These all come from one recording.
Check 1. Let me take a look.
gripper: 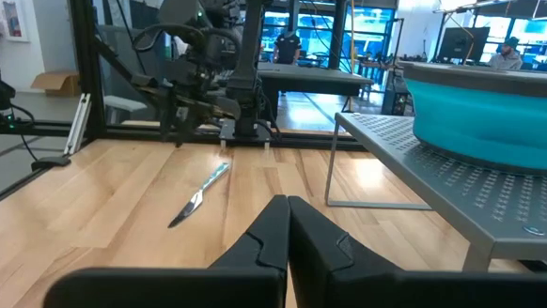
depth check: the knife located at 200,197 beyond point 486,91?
yes

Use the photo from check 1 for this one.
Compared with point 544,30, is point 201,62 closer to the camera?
yes

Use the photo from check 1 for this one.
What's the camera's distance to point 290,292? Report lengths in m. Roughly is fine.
0.32 m

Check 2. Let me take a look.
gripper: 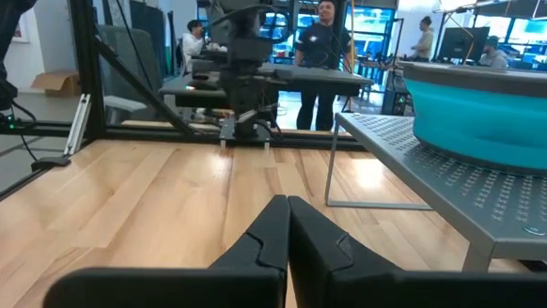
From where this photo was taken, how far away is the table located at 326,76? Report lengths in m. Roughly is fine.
1.14 m

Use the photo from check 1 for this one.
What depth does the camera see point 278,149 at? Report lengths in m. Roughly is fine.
0.75 m

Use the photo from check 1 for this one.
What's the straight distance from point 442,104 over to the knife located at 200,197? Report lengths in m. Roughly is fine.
0.37 m

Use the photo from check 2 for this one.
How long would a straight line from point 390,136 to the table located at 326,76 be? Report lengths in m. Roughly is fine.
0.83 m

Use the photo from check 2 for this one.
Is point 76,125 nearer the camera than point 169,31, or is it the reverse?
point 76,125

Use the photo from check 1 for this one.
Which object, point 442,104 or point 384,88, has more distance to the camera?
point 384,88

